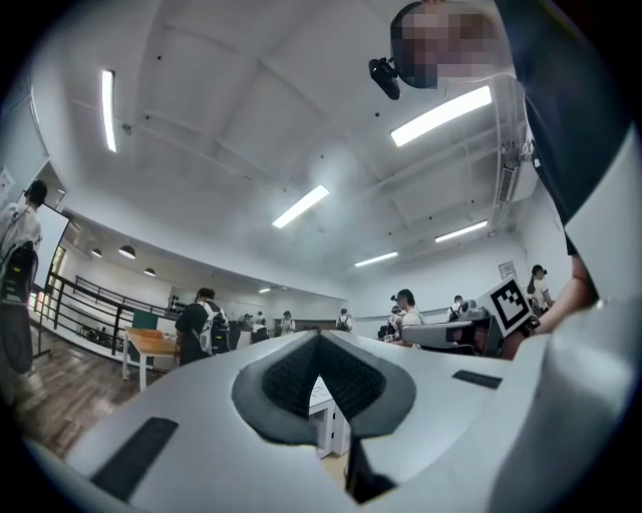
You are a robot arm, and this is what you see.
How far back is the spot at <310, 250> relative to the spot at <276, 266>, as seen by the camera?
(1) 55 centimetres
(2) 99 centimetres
2
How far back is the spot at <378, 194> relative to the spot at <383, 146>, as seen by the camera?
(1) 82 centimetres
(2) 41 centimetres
1
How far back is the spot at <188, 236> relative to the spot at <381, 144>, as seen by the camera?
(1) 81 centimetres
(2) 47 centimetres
2
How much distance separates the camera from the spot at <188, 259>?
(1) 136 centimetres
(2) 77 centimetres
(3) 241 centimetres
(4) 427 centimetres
3
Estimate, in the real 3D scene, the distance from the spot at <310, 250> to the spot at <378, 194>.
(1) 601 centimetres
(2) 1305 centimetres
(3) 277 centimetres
3
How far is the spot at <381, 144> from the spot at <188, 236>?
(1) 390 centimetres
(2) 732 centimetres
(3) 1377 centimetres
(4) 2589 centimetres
1
